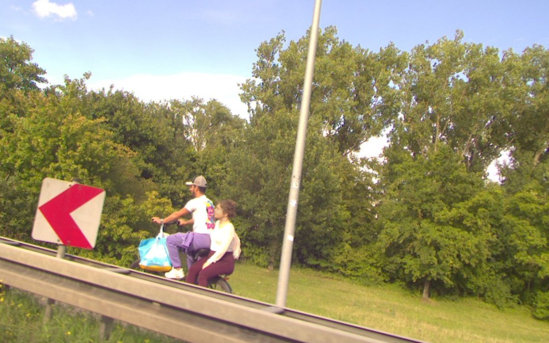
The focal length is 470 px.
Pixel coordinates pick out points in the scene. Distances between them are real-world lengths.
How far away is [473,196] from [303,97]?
3331 cm

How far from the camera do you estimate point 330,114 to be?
161ft

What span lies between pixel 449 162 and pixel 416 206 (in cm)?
412

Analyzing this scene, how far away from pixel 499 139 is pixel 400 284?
3396cm

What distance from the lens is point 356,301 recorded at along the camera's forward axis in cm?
3126

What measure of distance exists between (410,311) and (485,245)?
30.1ft

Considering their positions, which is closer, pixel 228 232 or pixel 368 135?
pixel 228 232

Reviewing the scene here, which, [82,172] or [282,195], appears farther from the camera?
[282,195]

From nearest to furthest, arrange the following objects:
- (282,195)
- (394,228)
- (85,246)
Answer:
(85,246)
(282,195)
(394,228)

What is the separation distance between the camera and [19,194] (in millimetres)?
14524

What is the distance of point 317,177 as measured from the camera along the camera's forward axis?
116ft

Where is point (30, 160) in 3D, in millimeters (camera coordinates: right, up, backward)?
(-8338, 359, -15555)

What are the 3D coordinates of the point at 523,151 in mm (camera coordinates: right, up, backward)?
(31927, 2430, -63122)

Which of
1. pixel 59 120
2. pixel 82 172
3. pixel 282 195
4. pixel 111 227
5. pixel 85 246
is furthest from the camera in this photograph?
pixel 282 195

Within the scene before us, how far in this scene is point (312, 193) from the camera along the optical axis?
35.1m

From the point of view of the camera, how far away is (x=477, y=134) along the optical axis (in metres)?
66.3

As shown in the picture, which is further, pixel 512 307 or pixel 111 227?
pixel 512 307

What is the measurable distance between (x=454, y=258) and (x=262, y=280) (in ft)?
47.3

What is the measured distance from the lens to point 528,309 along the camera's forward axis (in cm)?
4044

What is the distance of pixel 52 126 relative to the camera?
1482 cm

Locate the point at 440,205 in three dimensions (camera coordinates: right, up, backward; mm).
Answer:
(12763, -2572, -37299)

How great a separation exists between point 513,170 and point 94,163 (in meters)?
57.7

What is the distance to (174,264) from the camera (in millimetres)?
5759
